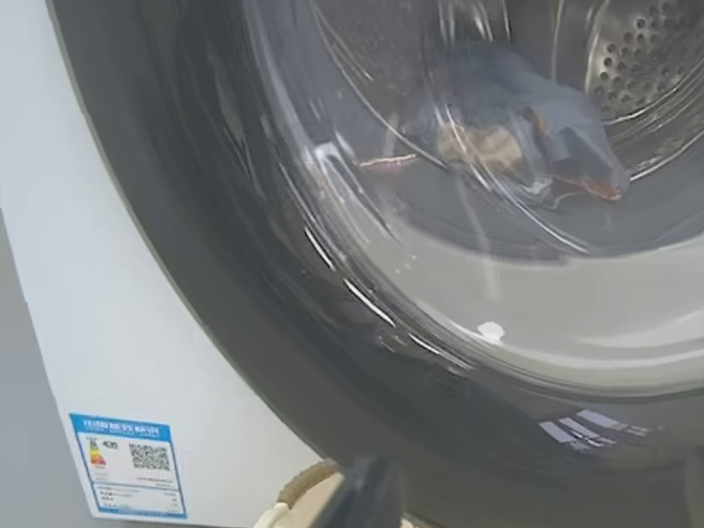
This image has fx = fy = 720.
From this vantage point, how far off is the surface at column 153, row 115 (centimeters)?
I'd say 39.6 cm.
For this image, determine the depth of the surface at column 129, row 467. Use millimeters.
It's 574 mm away.
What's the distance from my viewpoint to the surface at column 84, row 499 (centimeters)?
Estimated at 65.5 cm.
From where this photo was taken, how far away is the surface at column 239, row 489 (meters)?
It's roughly 0.574 m from the lens.
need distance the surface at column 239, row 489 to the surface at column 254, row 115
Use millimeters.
Around 304 mm.
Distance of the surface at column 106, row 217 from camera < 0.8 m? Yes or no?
yes
